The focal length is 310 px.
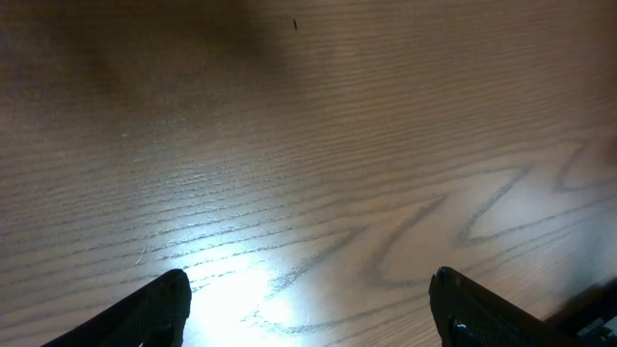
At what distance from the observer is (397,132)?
231mm

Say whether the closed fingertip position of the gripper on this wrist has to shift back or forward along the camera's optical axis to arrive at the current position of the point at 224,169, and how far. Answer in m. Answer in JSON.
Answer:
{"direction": "forward", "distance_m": 0.091}

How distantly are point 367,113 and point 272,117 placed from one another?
6.9 centimetres

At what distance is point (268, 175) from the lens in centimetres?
19.8

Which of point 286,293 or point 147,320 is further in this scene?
point 286,293

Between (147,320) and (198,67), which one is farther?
(198,67)

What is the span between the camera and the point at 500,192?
0.287 m

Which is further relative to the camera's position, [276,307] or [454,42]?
[454,42]

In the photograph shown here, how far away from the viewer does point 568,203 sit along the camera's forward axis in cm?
33.4

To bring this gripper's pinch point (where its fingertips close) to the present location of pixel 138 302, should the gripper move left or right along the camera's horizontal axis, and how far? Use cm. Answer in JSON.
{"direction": "left", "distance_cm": 3.9}

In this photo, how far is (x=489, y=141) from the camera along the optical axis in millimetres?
271

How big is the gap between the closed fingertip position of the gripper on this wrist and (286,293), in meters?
0.132

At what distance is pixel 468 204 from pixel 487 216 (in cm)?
3.0

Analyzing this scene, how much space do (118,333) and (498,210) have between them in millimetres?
313

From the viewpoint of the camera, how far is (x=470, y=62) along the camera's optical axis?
249 millimetres

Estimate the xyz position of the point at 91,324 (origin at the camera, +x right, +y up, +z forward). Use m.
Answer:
(-0.043, -0.030, 0.061)

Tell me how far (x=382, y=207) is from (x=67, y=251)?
0.644 feet

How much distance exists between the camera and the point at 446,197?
26.2 cm

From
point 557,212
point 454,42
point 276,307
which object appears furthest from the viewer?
point 557,212

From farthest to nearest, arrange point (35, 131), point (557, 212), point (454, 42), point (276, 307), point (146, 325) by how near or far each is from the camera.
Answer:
point (557, 212) → point (454, 42) → point (276, 307) → point (35, 131) → point (146, 325)

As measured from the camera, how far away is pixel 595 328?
0.356 metres

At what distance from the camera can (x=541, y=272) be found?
0.334 meters

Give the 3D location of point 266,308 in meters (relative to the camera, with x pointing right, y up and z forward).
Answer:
(-0.030, -0.092, 0.213)

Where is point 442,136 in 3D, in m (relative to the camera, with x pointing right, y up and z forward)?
(0.105, 0.030, 0.249)

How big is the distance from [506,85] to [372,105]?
13.8cm

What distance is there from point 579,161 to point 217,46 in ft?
1.236

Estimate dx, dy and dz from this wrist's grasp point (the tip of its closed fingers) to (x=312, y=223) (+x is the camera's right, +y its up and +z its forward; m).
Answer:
(0.002, 0.000, 0.120)
